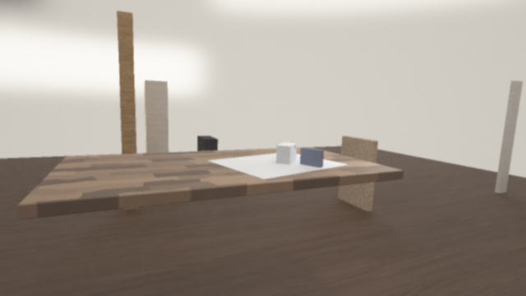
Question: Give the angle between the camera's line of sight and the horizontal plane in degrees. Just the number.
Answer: 8

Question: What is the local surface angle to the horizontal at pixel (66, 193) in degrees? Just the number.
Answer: 0

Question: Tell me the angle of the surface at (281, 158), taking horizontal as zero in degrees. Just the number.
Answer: 90

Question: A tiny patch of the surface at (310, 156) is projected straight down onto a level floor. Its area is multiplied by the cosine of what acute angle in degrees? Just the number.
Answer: 90

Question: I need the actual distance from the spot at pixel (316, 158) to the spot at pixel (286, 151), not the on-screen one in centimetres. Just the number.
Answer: 10

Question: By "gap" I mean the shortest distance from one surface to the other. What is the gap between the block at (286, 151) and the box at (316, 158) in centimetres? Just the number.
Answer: 3

